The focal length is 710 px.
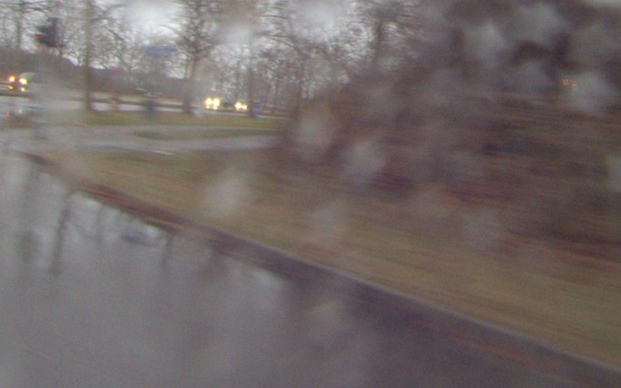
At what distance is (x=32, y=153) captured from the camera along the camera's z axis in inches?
573

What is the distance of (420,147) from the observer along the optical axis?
35.8ft

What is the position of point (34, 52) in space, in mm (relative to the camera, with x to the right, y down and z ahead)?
(-10057, -4987, 25577)

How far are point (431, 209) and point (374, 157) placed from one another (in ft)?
7.50

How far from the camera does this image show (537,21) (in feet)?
47.5

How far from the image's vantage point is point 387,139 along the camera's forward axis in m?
11.7

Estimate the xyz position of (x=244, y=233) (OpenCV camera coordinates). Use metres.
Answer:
(-0.74, 0.42, 8.05)

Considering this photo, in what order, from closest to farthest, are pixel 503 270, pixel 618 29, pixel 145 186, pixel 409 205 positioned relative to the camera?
pixel 503 270
pixel 409 205
pixel 145 186
pixel 618 29

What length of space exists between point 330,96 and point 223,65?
13.7 meters

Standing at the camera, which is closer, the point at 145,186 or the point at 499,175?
the point at 499,175

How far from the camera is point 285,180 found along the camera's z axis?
11.5 m

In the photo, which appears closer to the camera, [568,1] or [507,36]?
[568,1]

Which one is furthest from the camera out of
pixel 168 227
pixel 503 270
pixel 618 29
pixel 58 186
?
pixel 618 29

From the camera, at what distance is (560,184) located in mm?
8877

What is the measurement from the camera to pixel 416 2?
44.5 ft

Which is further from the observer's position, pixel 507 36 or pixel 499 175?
pixel 507 36

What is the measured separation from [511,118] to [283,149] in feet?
13.7

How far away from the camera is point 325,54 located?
236ft

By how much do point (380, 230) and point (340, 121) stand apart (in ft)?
10.4

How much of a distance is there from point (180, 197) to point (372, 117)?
4.16 m

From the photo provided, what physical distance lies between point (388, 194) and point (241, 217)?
230 centimetres

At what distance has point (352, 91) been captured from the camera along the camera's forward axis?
41.9 feet

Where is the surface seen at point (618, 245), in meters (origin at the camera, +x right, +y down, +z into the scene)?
(3.35, 0.53, 7.72)
